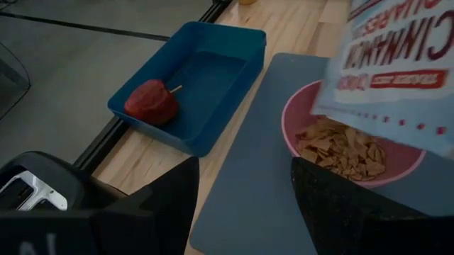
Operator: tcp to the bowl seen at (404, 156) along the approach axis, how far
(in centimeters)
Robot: 12.1 cm.
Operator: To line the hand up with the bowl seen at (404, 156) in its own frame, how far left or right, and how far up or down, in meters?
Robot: 0.176 m right and 0.053 m down.
